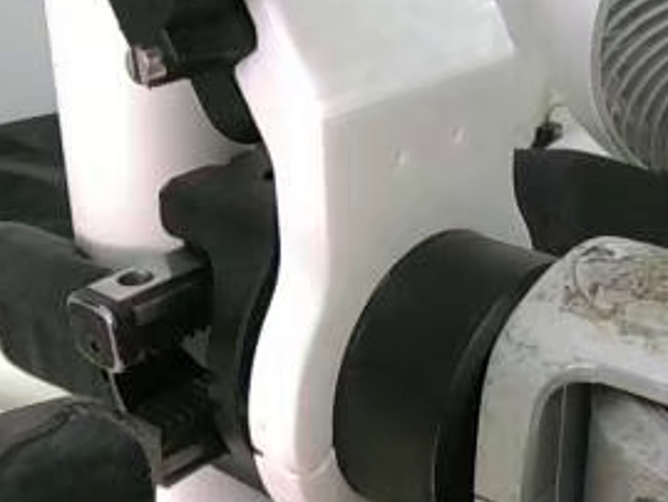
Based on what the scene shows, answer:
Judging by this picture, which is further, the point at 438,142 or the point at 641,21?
the point at 641,21

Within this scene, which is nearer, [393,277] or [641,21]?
[393,277]

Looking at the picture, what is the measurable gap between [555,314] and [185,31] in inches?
2.36

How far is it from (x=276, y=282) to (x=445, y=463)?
1.44 inches

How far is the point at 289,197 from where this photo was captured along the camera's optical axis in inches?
5.51

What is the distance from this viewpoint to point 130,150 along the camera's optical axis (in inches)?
6.91

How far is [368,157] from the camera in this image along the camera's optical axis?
0.139 meters

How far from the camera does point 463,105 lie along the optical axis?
0.149 metres

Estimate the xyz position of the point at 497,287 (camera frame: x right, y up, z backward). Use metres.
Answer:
(0.022, -0.005, -0.136)

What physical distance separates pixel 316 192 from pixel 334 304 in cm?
1.6

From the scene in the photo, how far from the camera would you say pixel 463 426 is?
13.3 cm

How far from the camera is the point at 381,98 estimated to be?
0.455 feet

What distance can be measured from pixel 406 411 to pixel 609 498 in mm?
30

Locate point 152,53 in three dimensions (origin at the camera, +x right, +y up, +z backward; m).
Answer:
(-0.024, 0.026, -0.138)

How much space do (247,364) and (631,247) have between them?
0.058 metres

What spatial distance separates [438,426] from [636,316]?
3.0 cm

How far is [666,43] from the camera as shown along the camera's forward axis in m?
0.624

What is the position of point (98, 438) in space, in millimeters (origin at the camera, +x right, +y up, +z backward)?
(-21, -17, -89)

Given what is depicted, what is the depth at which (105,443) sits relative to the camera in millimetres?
89

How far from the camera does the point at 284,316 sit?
5.66 inches
